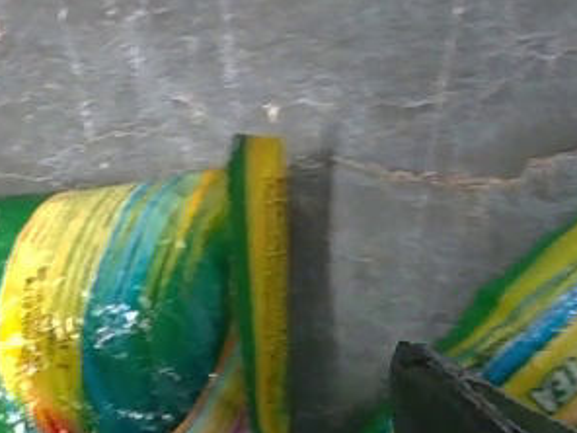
Estimate the camera's range to the spot at pixel (x=535, y=357).
141 millimetres
Estimate the camera's range to the spot at pixel (x=334, y=6).
171 millimetres
Estimate the camera's range to the spot at pixel (x=256, y=153).
160 millimetres
